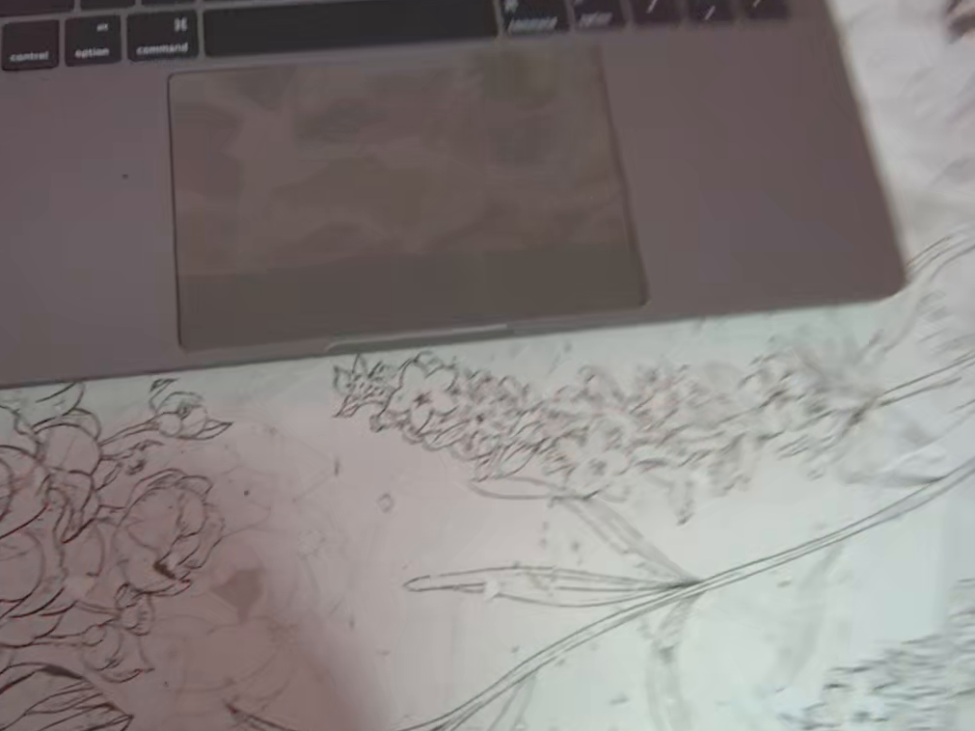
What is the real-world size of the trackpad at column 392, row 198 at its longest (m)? Roughly 0.136 metres.
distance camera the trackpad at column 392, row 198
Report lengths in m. Roughly 0.196 metres.
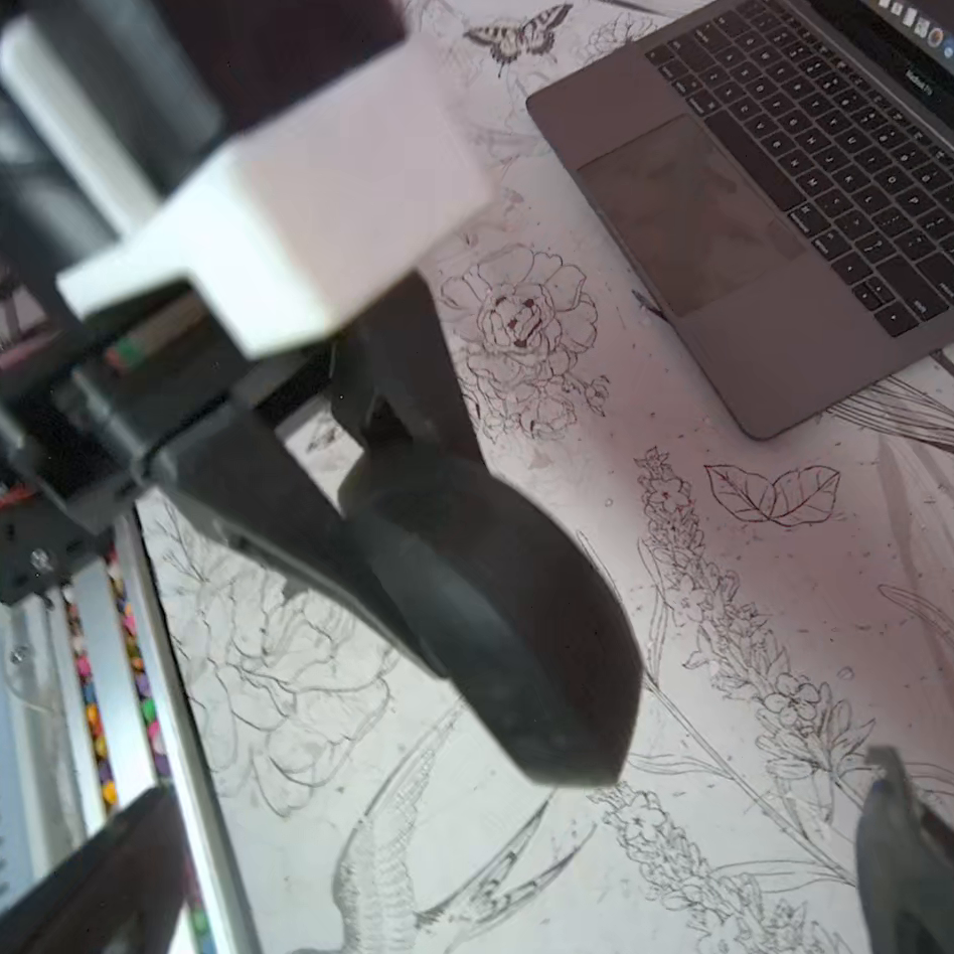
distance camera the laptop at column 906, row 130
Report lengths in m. Roughly 0.419 metres.
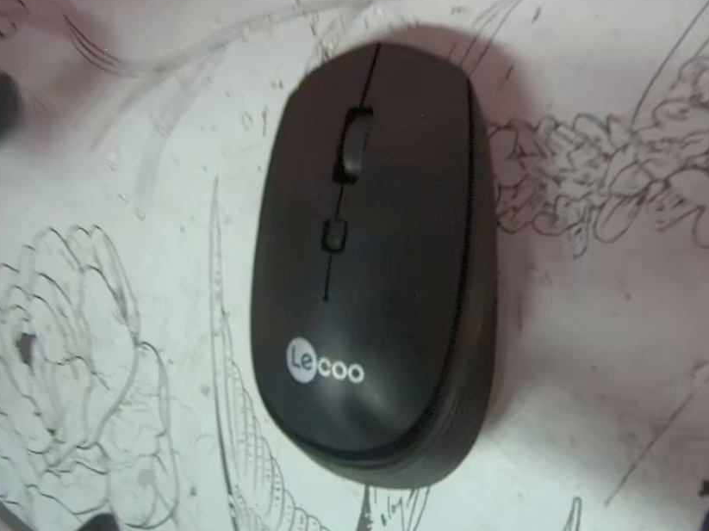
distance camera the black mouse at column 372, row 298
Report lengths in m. Roughly 0.122 metres.
